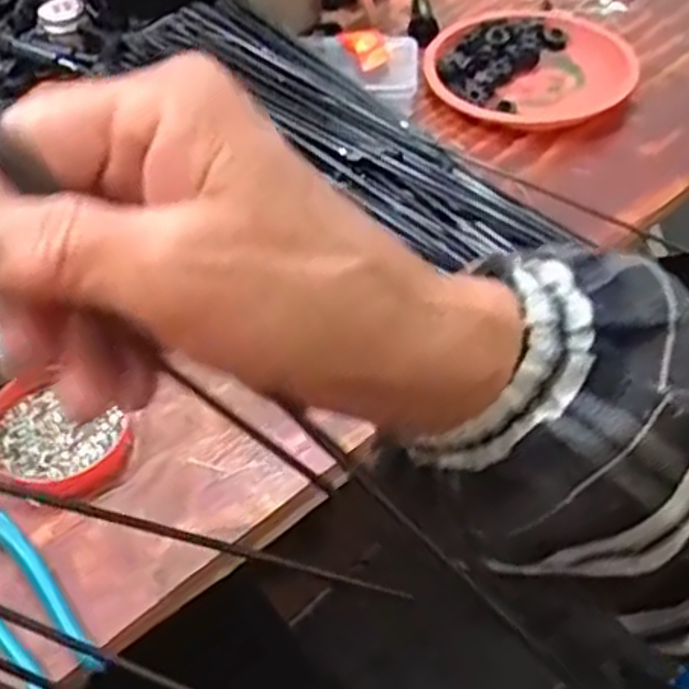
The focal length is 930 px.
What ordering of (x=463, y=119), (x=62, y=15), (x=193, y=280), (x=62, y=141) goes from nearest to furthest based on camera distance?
1. (x=193, y=280)
2. (x=62, y=141)
3. (x=463, y=119)
4. (x=62, y=15)

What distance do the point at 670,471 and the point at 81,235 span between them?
160 millimetres

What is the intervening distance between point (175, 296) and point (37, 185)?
52 mm

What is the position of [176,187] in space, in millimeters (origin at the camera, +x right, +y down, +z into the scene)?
(-38, -35, 212)

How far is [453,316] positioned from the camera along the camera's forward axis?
0.23 metres

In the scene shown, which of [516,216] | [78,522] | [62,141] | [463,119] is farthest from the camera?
[463,119]

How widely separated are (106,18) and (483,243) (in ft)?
1.36

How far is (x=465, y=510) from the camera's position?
0.864 feet

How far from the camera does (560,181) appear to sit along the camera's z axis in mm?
665

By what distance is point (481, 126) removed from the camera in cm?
70.5

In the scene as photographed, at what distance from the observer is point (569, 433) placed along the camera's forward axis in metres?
0.24

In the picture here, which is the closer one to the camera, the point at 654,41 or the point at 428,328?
the point at 428,328

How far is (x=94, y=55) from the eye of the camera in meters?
0.79

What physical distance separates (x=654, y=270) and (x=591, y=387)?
0.04 meters

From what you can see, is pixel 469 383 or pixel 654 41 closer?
pixel 469 383

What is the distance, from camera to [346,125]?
0.63 m

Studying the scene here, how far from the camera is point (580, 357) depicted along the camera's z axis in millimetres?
250

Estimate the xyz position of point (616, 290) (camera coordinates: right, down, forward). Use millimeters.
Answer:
(72, -14, 254)

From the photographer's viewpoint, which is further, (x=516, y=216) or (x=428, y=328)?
(x=516, y=216)

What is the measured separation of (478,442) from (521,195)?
14.76 inches

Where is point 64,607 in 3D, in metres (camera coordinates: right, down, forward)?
(-0.133, 0.125, 0.426)

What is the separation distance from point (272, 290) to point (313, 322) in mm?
12

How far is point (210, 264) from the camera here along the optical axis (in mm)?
199
